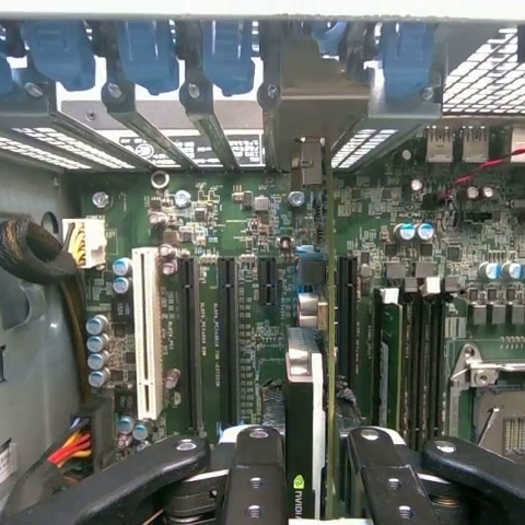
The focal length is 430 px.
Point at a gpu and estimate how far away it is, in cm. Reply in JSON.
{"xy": [305, 405], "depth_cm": 12.8}
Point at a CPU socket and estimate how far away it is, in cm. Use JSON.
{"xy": [515, 409], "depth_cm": 23.3}
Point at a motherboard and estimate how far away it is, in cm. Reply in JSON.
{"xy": [220, 231], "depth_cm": 22.2}
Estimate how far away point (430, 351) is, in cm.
22.9
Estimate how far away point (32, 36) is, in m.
0.095
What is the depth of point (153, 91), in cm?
10.6
